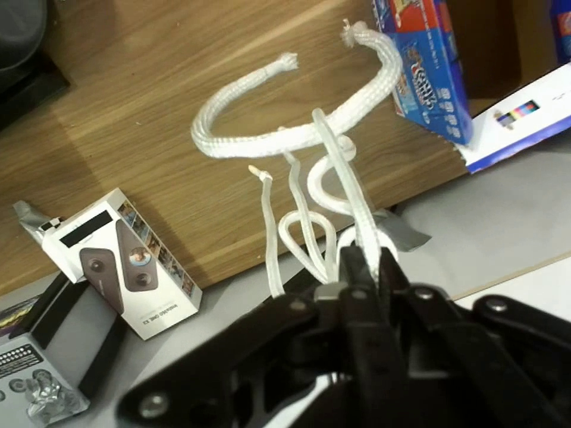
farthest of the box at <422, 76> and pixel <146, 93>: pixel <146, 93>
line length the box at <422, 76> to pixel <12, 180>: 0.619m
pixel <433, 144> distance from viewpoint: 0.684m
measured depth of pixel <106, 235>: 0.662m
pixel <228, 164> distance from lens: 0.686m
